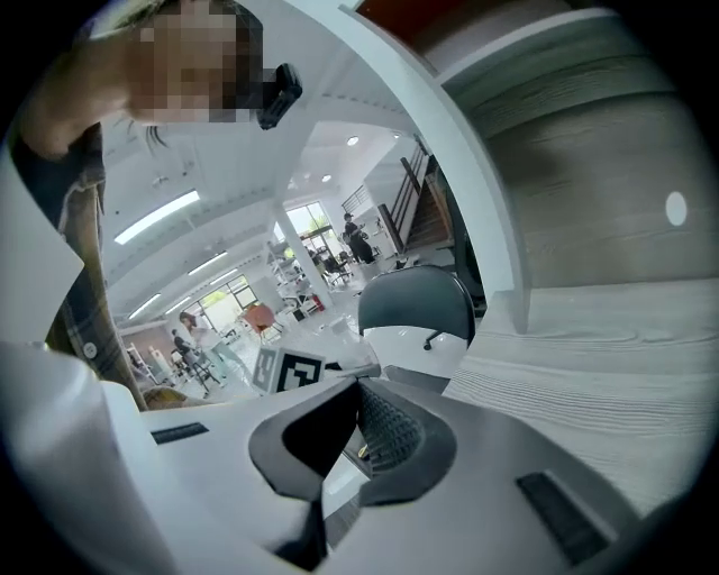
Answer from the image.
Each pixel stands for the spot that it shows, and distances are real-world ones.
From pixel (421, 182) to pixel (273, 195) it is 4.24 m.
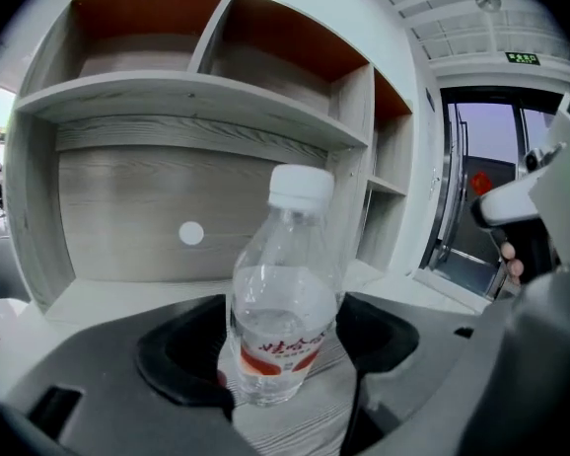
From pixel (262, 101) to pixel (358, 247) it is 0.55 m.
